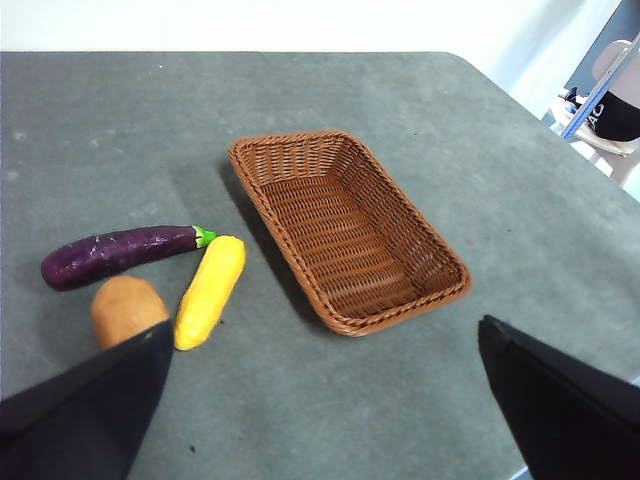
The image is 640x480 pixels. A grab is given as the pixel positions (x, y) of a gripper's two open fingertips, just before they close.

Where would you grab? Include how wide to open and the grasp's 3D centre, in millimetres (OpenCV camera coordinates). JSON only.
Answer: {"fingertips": [[180, 288], [238, 305]], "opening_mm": 60, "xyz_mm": [-118, 57, 456]}

